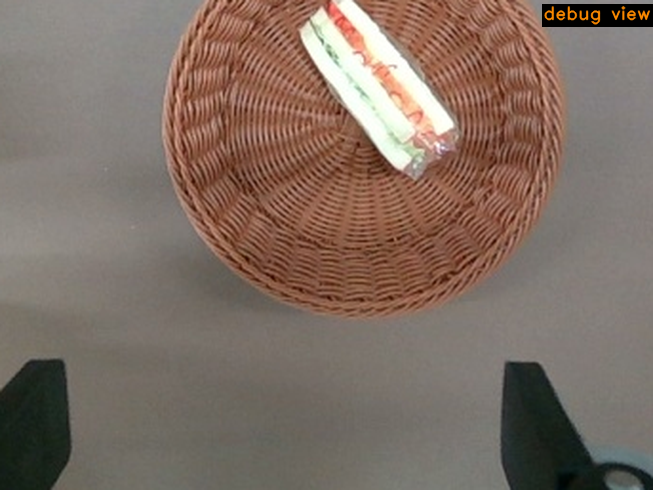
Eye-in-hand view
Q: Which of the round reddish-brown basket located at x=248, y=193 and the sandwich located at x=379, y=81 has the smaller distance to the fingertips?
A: Go with the sandwich.
